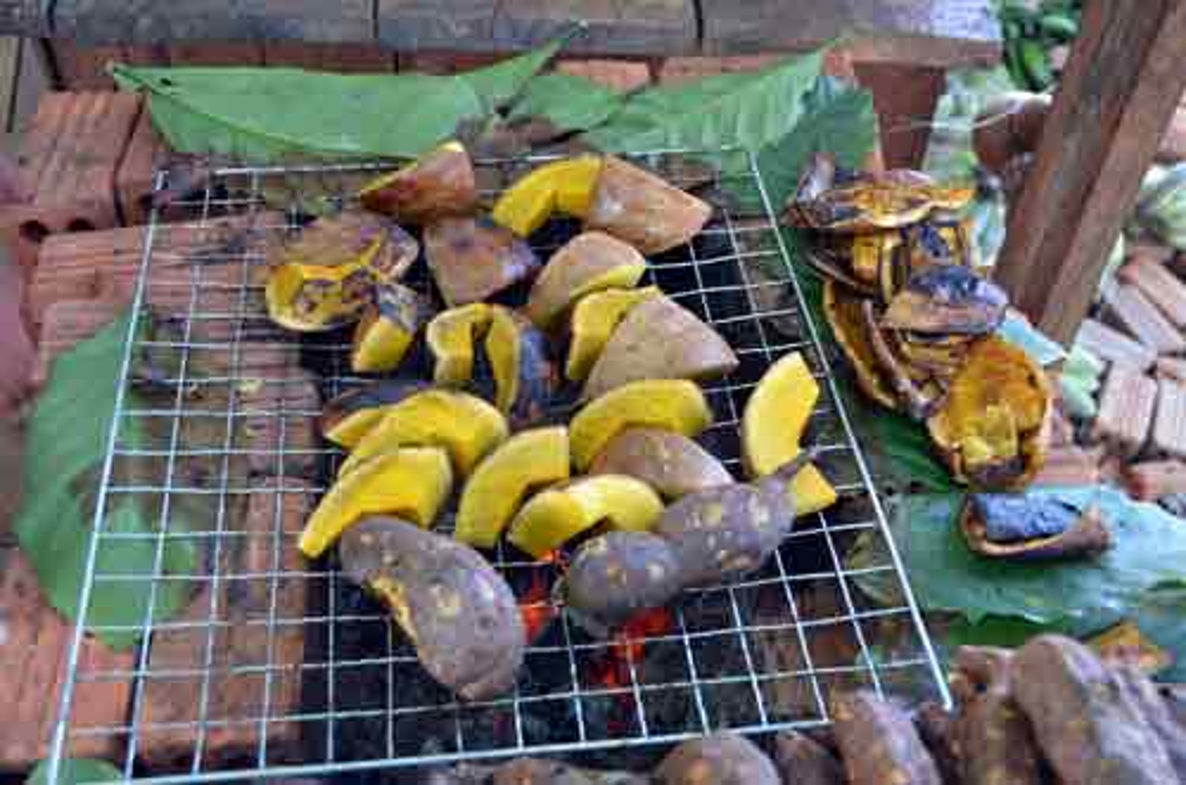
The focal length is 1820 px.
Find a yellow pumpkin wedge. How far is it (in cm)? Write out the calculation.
Location: (435, 430)
Endpoints: (342, 463), (504, 418)
Span in pixels = √((504 − 342)² + (463 − 418)²) = 168 px
True span ≈ 11.0 cm
Distance from the camera = focal length × true span / span in pixels = 1820 × 11.0 / 168 = 119.2 cm
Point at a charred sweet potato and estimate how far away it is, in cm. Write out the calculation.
Location: (442, 603)
Endpoints: (361, 522), (513, 684)
Span in pixels = √((513 − 361)² + (684 − 522)²) = 222 px
True span ≈ 13.2 cm
Distance from the camera = focal length × true span / span in pixels = 1820 × 13.2 / 222 = 108.2 cm
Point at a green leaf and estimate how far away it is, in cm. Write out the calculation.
Location: (712, 110)
Endpoints: (584, 138), (814, 81)
Span in pixels = √((814 − 584)² + (138 − 81)²) = 237 px
True span ≈ 19.8 cm
Distance from the camera = focal length × true span / span in pixels = 1820 × 19.8 / 237 = 152.1 cm
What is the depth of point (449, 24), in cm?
157.9
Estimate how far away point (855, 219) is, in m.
1.347
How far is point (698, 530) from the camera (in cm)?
113.5
